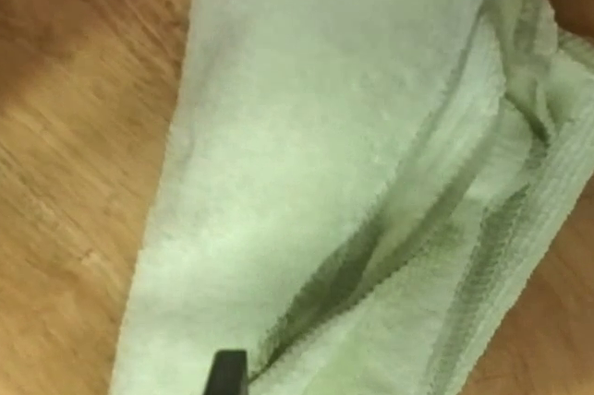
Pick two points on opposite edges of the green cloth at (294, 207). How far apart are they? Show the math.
True size: about 11.1 cm
Edges: (162, 179), (538, 261)
Size in the image = sqrt((538 - 162)^2 + (261 - 179)^2) = 385 px
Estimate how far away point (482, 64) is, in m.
0.160
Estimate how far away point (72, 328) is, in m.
0.238
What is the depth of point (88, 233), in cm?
22.3
